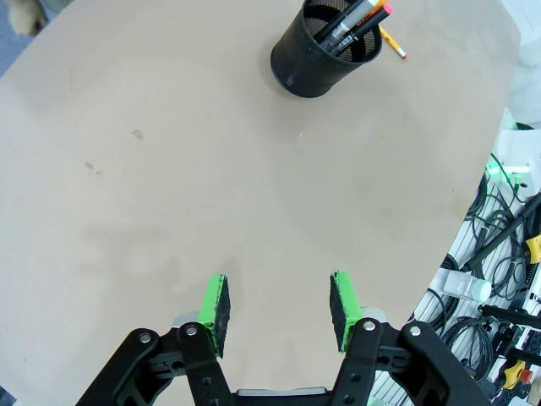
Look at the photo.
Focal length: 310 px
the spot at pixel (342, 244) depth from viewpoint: 34.2cm
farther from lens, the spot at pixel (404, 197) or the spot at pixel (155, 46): the spot at pixel (404, 197)
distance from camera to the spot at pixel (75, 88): 25.6cm
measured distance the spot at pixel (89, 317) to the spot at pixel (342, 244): 29.1cm
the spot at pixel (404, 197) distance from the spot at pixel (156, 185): 29.4cm
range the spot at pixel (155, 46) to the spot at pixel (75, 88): 9.5cm
